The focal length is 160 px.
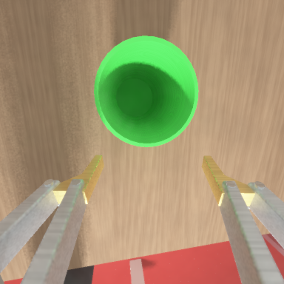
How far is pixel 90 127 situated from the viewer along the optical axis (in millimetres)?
222

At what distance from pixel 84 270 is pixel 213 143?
1.145ft

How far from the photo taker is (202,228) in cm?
30.4

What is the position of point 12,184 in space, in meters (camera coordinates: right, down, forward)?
(-0.180, 0.059, 0.226)

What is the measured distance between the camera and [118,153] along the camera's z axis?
238 mm

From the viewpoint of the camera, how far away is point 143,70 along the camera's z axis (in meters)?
0.174

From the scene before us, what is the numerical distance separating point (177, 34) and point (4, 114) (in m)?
0.246

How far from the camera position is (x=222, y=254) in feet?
4.940

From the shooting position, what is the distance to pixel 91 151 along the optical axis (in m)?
0.231

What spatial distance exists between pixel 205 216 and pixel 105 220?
188mm

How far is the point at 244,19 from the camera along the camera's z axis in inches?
8.52

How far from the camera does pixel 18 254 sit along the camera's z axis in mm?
255

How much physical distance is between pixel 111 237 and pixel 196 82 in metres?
0.280

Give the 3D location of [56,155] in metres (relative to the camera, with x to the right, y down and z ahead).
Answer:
(-0.120, 0.019, 0.225)

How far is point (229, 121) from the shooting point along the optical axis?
0.832 feet

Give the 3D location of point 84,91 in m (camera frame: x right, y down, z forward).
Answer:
(-0.076, -0.067, 0.209)
